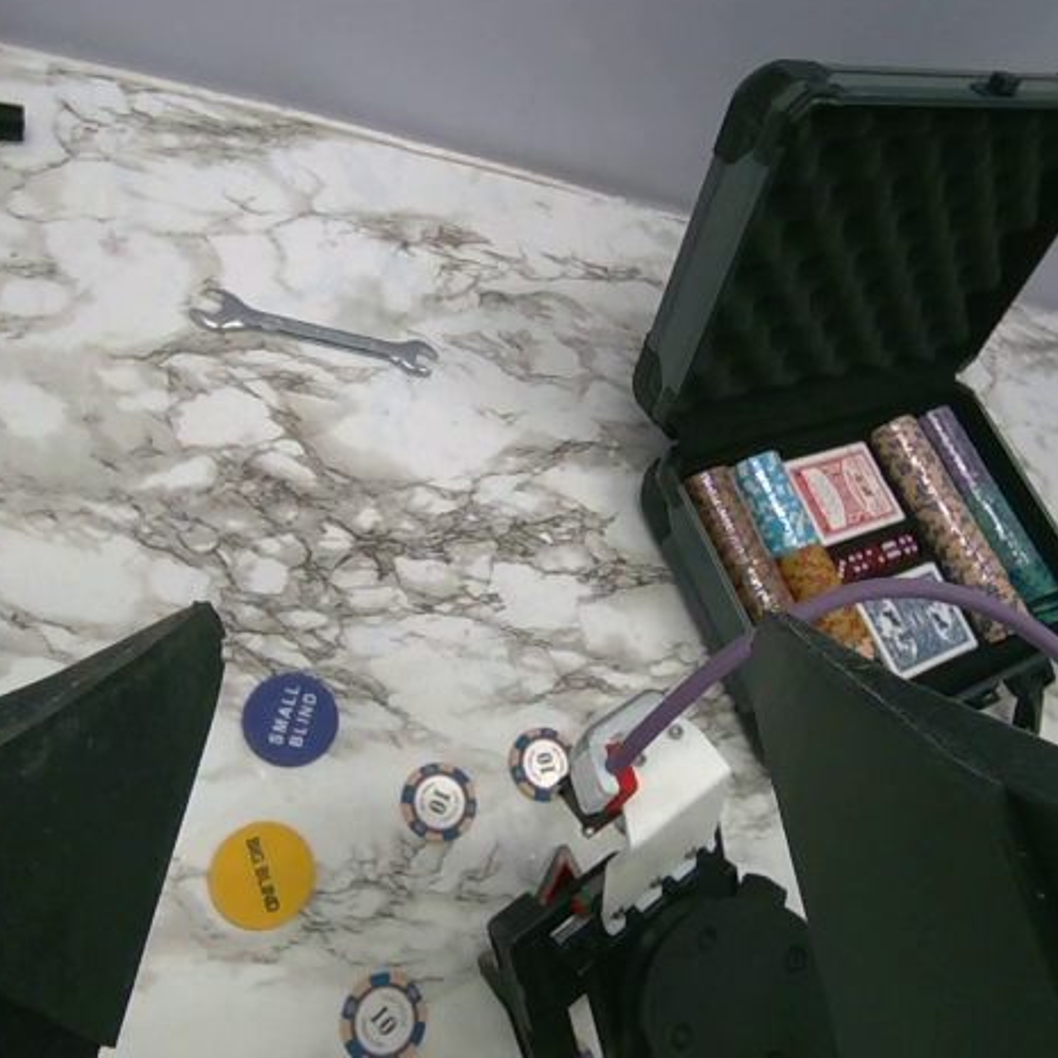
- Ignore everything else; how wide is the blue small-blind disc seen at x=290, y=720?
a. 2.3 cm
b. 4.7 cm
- b. 4.7 cm
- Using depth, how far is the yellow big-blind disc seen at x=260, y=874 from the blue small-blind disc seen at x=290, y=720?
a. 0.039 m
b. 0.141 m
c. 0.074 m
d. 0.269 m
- c. 0.074 m
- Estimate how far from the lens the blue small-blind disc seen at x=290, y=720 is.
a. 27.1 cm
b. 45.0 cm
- b. 45.0 cm
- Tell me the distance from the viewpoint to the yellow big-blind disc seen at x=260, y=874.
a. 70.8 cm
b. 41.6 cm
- b. 41.6 cm
